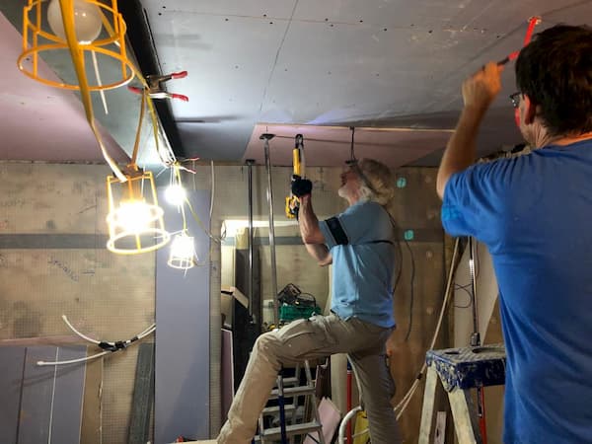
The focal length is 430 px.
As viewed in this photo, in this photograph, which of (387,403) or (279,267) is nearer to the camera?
(387,403)

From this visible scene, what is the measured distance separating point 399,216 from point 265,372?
81.1 inches

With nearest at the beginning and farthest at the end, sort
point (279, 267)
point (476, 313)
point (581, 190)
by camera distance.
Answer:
point (581, 190), point (476, 313), point (279, 267)

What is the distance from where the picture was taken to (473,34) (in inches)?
59.9

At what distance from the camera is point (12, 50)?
4.91 feet

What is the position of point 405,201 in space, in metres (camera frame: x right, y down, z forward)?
(0.92, -0.17, 3.59)

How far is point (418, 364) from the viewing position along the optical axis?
347 cm

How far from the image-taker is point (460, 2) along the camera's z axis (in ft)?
4.34

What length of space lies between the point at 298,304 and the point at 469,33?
3.46m

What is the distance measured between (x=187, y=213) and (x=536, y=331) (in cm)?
273

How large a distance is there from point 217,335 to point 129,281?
76 cm

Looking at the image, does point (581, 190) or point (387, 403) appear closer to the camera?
point (581, 190)

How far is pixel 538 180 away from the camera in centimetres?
82

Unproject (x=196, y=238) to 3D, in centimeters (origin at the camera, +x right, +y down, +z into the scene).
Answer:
(-74, 12, 320)

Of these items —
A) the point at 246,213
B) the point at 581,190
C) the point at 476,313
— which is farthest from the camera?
the point at 246,213

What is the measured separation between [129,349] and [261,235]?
1879mm

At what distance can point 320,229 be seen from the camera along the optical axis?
233cm

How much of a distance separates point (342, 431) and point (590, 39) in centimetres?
249

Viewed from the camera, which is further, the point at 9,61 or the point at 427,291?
the point at 427,291

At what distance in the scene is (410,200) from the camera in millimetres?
3600

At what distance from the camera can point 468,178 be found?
0.92 m

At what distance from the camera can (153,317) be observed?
3.14m

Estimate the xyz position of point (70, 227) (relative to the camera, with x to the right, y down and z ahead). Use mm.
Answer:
(-1650, 40, 3123)
